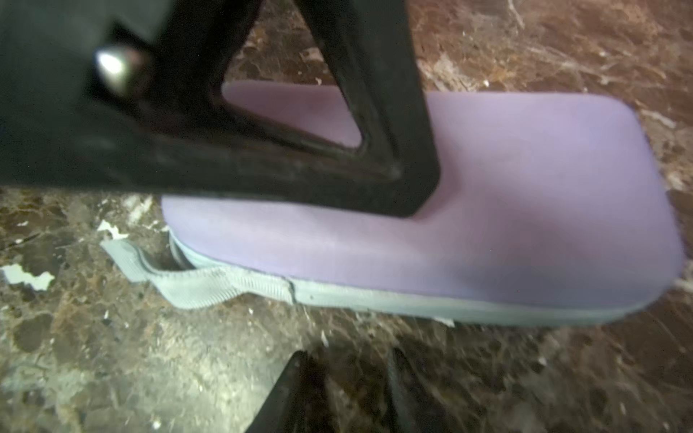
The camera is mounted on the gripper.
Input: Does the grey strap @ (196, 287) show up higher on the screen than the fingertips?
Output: yes
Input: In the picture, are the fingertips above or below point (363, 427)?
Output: above
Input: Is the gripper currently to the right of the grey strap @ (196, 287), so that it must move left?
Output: yes
